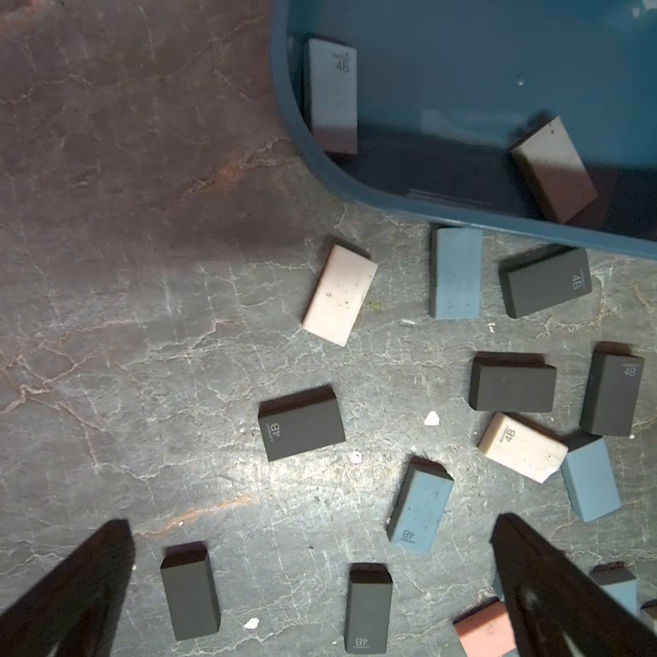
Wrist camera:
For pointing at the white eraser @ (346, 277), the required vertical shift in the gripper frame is up.
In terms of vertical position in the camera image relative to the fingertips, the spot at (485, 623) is further down.
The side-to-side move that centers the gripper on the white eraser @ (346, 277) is 0.7 inches right.
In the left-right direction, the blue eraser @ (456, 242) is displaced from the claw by 2.9 inches right.
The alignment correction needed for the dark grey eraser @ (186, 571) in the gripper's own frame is 2.8 inches left and 4.7 inches down.
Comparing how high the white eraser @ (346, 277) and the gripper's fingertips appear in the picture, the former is higher.
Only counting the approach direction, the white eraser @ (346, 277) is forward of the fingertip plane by 4.6 inches.
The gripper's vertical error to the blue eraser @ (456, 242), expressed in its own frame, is 1.5 inches up.
